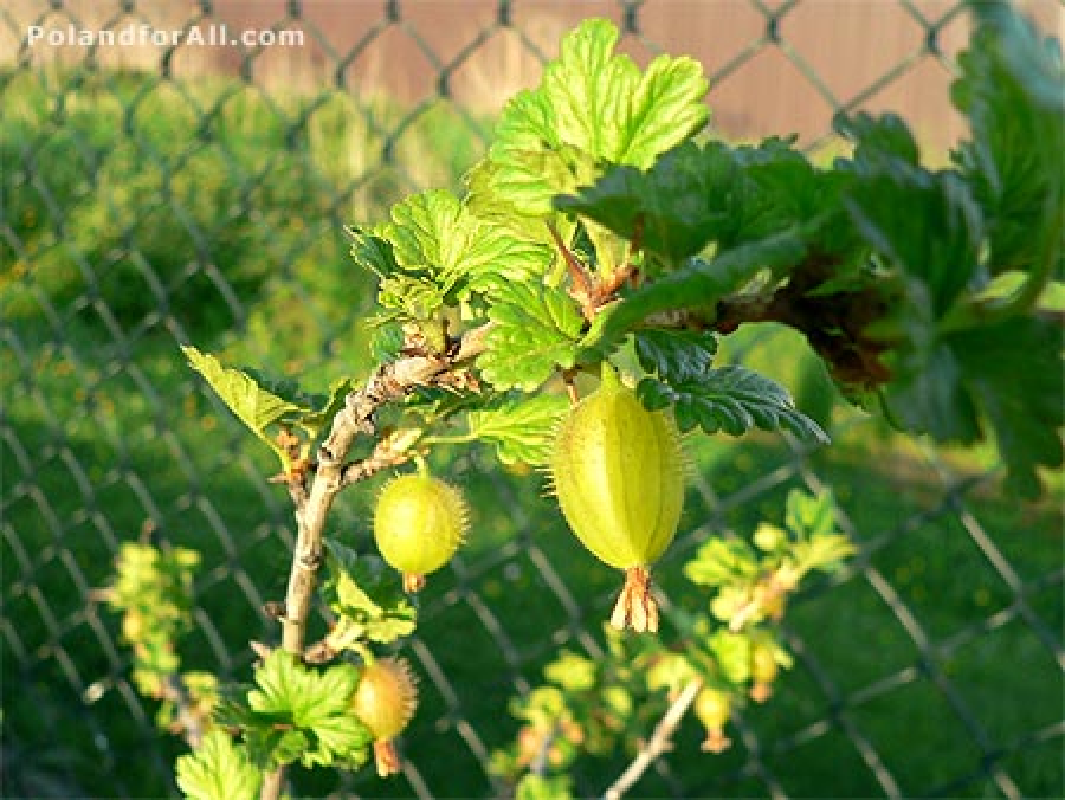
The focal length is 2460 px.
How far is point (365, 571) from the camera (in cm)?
32.8
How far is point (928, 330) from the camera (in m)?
0.197
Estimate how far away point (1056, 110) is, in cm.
19.1
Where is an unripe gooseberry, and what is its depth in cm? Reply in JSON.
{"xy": [621, 488], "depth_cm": 24.3}
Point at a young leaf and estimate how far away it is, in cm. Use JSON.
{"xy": [592, 119], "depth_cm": 23.7}
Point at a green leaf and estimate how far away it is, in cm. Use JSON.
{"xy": [713, 200], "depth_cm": 22.1}
